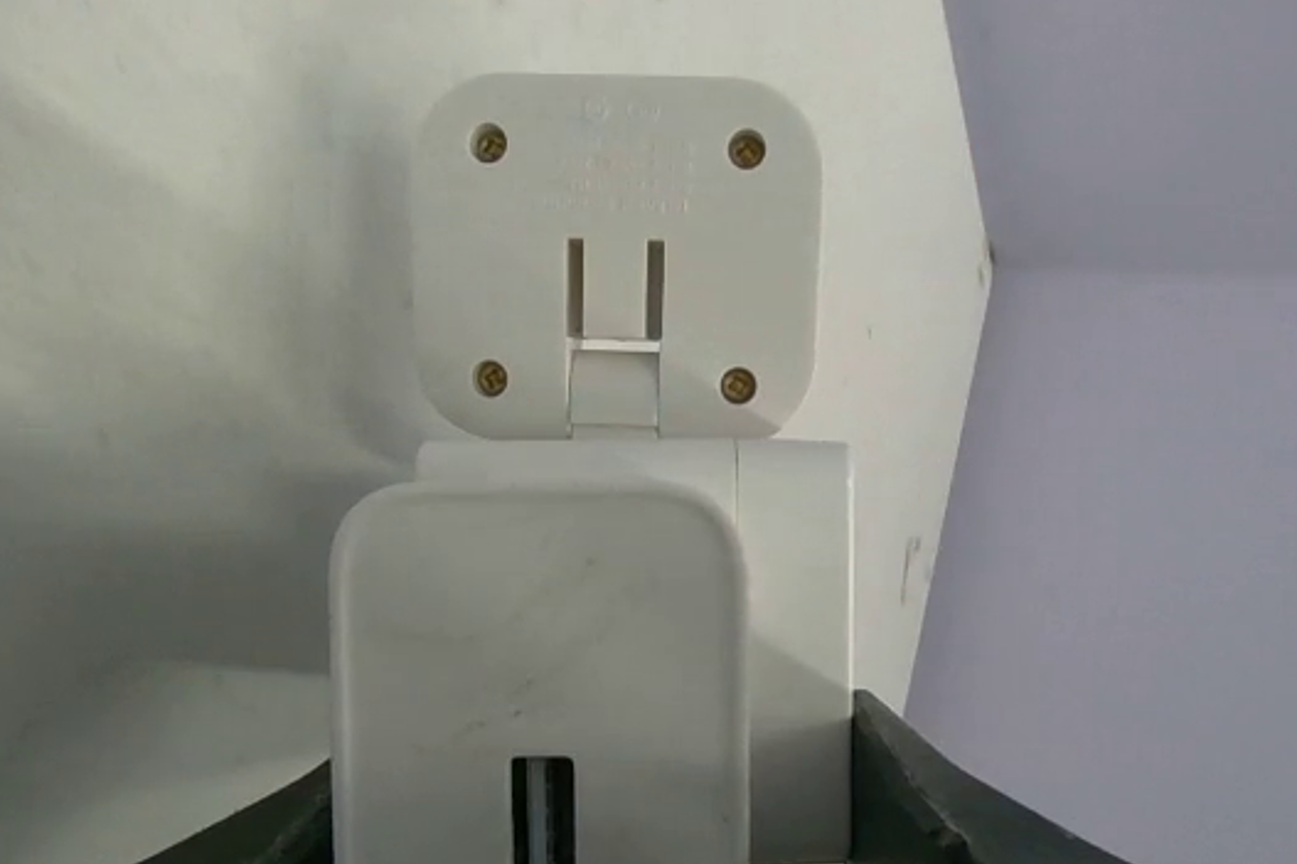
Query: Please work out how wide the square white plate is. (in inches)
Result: 2.3
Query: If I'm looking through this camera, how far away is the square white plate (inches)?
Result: 5.5
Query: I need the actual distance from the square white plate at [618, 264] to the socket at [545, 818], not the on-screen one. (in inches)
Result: 3.4
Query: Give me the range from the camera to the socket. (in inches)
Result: 3.3
